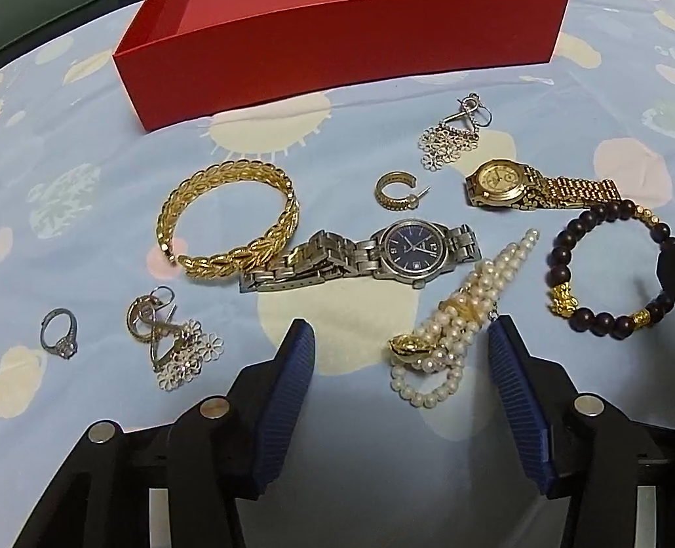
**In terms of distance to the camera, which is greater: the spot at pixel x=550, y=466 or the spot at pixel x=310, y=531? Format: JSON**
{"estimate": "spot at pixel x=310, y=531"}

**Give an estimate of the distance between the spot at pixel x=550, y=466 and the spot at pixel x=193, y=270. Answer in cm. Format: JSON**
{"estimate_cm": 12.3}

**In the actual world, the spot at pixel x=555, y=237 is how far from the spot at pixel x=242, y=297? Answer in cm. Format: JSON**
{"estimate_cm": 11.8}

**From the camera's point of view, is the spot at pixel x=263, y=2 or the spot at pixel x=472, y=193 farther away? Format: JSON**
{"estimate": "spot at pixel x=263, y=2"}

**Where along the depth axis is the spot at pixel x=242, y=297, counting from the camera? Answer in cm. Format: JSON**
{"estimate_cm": 14.0}

